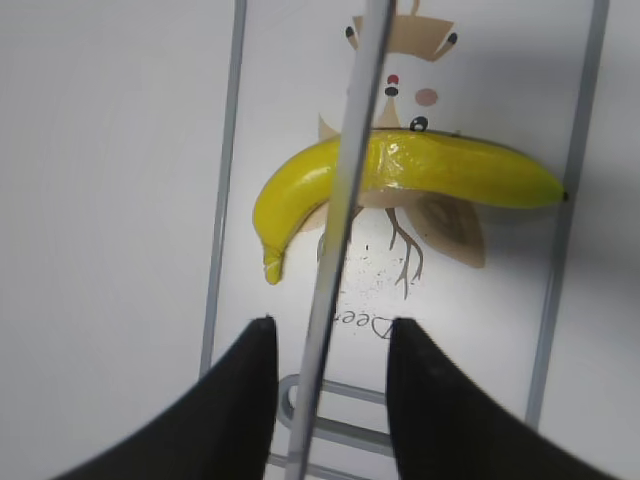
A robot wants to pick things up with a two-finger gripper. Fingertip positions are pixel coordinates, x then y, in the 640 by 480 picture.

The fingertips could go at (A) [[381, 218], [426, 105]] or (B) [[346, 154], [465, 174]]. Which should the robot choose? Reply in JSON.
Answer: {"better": "A", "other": "too_narrow"}

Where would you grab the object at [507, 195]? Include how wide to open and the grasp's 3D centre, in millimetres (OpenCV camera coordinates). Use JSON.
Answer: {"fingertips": [[359, 114], [390, 208]], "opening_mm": 61, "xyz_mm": [32, -39, 301]}

